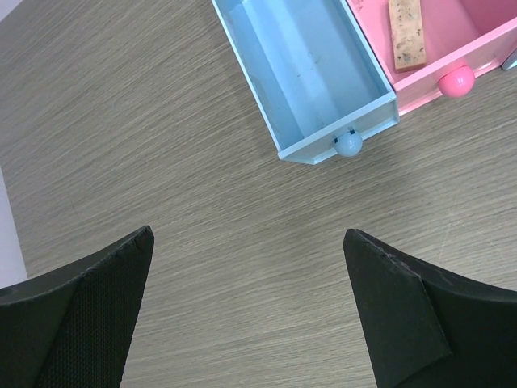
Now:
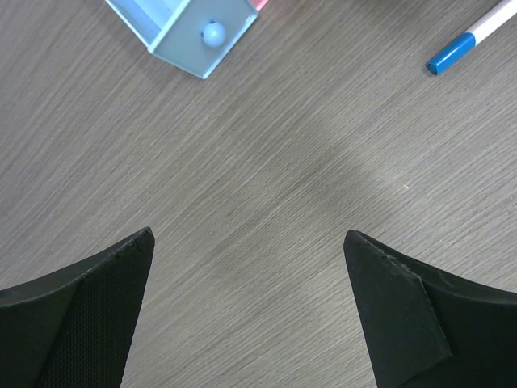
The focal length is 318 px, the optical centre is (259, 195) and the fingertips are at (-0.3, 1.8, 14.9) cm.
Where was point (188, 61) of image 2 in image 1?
[309, 156]
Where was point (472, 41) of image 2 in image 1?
out of view
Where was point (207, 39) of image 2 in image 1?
[340, 147]
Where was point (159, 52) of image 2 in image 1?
[288, 158]
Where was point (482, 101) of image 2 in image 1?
out of view
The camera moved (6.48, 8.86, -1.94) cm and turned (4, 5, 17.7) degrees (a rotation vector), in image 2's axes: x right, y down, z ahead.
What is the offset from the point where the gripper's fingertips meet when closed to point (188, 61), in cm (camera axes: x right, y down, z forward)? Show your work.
Match in image 1: (309, 156)
Lens distortion: small
Corrected for the turn = (309, 156) rotated by (-4, -5, -17.7) degrees = (270, 169)
Parallax in y = 169 - 61 = 108 px
Pixels from centre = 169 - 195 = -26 px
Depth = (focal length · move down - pixels from centre · move ahead) / parallax = (318 · 8.86 - (-26) · (-1.94)) / 108 = (2817.48 - 50.44) / 108 = 2767.04 / 108 = 25.6 cm
Right of the camera = (x - centre x) · depth / focal length = (188 - 259) · 25.6 / 318 = -5.7 cm
Down from the camera = (y - centre y) · depth / focal length = (61 - 195) · 25.6 / 318 = -10.8 cm
From the fingertips = (right, down, depth) - fingertips = (-5.7, -10.8, 25.6) - (-0.3, 1.8, 14.9) = (-5.4, -12.6, 10.7) cm
Between the fingers? no
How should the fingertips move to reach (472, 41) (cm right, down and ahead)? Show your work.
Match in image 1: out of view, so can't triangulate
Depth ≈ 21.9 cm
Right of the camera ≈ 14.9 cm
Down from the camera ≈ -10.8 cm
From the fingertips = (right, down, depth) - fingertips = (14.9, -10.8, 21.9) - (-0.3, 1.8, 14.9) = (15.2, -12.6, 7.0) cm
Between the fingers? no
